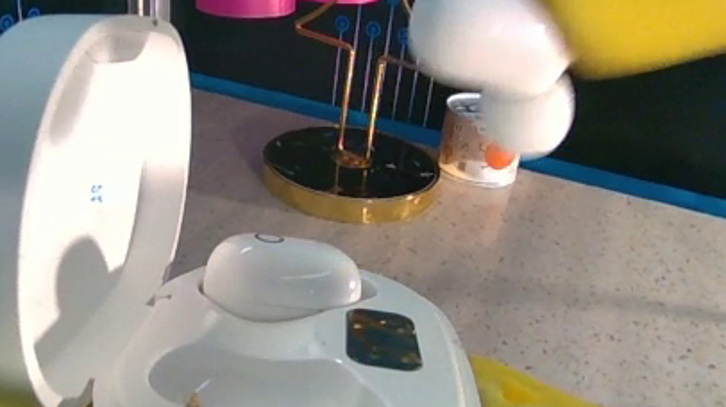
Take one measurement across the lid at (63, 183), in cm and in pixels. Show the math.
Real size ≈ 3.5 cm
Edge pixels: (16, 404), (99, 16)
Apparent size = sqrt((99 - 16)^2 + (404 - 16)^2) = 397 px
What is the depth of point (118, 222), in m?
0.093
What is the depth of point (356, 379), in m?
0.070
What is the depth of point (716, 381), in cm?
40.6
